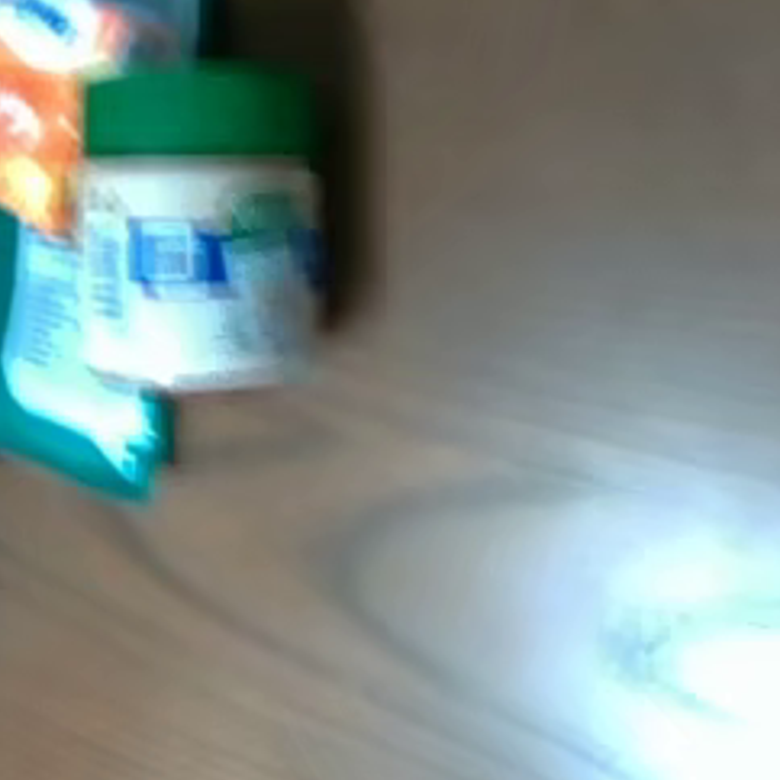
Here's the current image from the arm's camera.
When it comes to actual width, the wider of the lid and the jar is the jar.
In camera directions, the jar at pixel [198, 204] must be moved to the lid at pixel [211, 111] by 0.1 inches to the right, 0.9 inches up and 0.1 inches forward.
